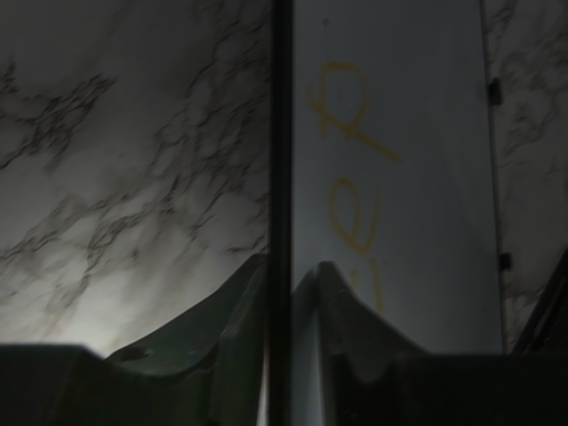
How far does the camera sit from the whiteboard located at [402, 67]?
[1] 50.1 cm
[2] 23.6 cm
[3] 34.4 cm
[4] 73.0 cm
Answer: [2] 23.6 cm
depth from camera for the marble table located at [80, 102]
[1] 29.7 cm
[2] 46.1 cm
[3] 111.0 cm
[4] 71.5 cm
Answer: [1] 29.7 cm
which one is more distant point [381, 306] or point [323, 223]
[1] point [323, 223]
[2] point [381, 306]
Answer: [2] point [381, 306]
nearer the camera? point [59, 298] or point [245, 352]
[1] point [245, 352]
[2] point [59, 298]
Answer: [1] point [245, 352]
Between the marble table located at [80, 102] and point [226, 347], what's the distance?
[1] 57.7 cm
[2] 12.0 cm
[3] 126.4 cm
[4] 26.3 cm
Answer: [4] 26.3 cm
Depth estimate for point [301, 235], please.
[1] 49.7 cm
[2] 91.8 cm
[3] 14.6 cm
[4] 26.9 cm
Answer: [3] 14.6 cm
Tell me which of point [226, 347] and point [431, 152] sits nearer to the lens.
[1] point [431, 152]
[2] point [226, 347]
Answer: [2] point [226, 347]
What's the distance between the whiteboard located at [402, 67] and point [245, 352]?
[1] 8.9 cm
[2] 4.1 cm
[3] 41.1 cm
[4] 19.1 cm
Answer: [4] 19.1 cm
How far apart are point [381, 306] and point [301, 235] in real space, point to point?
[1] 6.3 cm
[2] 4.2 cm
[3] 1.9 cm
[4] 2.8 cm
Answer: [1] 6.3 cm
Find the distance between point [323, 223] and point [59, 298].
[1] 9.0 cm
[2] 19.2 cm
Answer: [2] 19.2 cm
